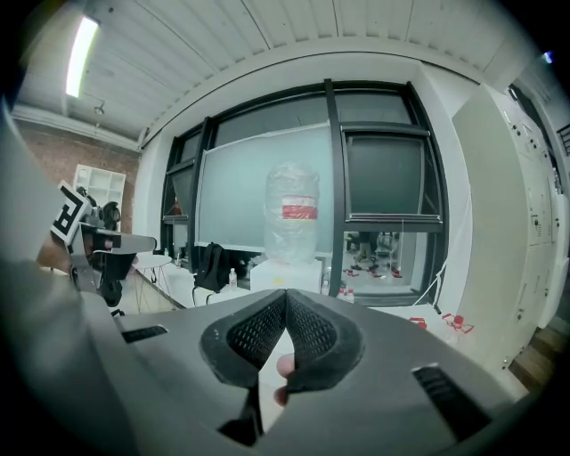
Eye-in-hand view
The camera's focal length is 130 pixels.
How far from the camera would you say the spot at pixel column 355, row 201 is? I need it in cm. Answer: 100.3 centimetres
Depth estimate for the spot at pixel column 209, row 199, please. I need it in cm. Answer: 150.6 centimetres
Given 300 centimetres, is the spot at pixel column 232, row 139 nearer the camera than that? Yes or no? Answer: yes
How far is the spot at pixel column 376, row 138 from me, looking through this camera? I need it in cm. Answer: 95.1 centimetres
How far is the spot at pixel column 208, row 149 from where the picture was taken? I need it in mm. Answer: 1584 millimetres
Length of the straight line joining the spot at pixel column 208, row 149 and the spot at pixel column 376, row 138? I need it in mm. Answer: 2001 millimetres
